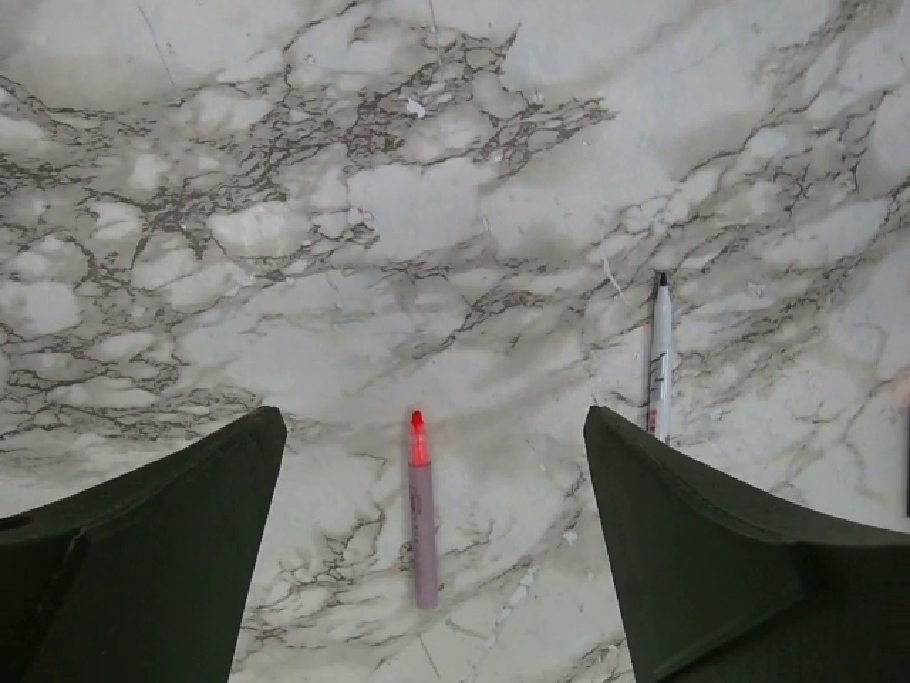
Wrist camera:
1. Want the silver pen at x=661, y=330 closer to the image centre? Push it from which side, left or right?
right
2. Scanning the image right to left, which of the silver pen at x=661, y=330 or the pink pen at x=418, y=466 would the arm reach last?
the pink pen
